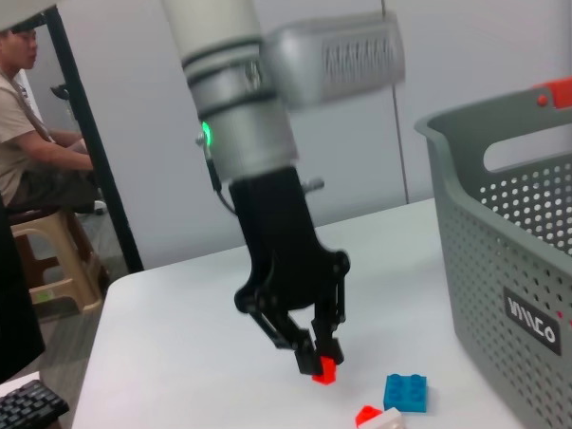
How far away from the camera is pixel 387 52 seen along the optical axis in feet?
1.221

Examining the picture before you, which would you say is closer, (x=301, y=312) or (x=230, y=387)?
(x=230, y=387)

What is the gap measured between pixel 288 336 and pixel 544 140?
58.2 centimetres

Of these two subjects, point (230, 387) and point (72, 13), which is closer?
point (230, 387)

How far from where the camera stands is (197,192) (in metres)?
0.794

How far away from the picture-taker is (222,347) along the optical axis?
0.563 m

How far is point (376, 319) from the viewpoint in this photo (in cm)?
55.3

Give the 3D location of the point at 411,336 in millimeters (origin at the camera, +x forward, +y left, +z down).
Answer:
(517, -113, 110)

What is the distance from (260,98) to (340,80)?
54mm

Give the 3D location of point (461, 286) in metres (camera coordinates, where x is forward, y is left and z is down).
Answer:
(0.431, -0.132, 0.054)

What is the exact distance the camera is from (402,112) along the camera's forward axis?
0.774 meters

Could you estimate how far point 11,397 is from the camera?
0.877 m

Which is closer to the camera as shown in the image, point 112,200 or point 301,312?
point 301,312

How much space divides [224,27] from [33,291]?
7.461ft

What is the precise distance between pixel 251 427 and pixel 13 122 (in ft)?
6.261

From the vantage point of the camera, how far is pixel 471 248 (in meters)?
0.390

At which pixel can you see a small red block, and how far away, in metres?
(327, 374), 0.432 metres

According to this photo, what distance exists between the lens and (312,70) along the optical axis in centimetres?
35.3
